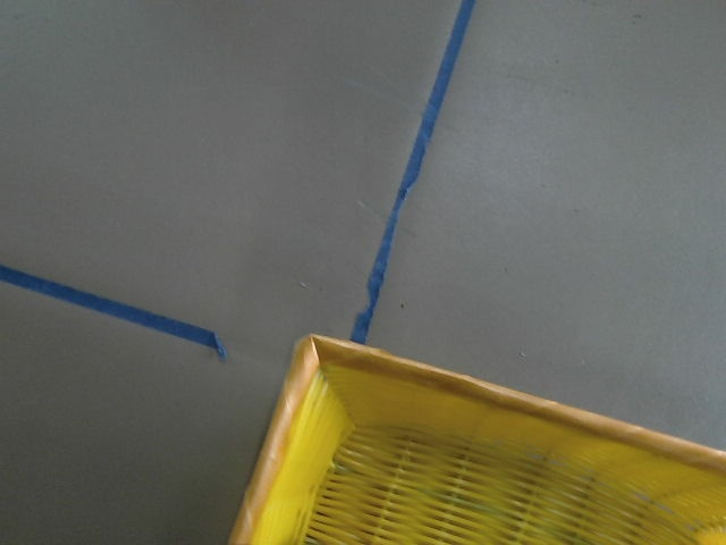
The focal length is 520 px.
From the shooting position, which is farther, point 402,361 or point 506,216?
point 506,216

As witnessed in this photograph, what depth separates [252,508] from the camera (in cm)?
25.1

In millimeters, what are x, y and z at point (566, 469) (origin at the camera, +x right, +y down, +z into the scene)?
(120, 118, 311)

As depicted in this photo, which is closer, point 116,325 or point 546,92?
point 116,325

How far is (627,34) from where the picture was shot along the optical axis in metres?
0.395

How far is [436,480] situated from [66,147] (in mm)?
340

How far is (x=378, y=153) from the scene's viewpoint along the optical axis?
373 millimetres

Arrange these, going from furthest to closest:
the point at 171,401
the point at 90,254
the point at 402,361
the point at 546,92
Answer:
the point at 546,92
the point at 90,254
the point at 171,401
the point at 402,361

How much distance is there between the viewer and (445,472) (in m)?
0.314

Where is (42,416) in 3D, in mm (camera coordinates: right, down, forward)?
(-205, 93, 333)

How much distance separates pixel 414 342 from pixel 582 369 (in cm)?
10.9

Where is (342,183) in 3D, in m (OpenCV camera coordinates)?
(-0.016, -0.061, 0.368)

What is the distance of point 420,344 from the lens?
0.342m

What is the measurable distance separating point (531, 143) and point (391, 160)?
10.1cm

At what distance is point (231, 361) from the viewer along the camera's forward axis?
0.340 meters

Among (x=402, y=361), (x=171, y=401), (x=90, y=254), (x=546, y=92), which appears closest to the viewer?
(x=402, y=361)

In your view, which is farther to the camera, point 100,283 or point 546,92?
point 546,92

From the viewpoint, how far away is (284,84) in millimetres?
386

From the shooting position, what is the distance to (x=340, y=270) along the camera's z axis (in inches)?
13.91

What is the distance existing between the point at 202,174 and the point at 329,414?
192 mm

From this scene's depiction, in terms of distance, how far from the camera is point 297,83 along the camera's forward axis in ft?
1.268

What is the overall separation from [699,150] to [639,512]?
0.249 m

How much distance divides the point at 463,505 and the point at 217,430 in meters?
0.157
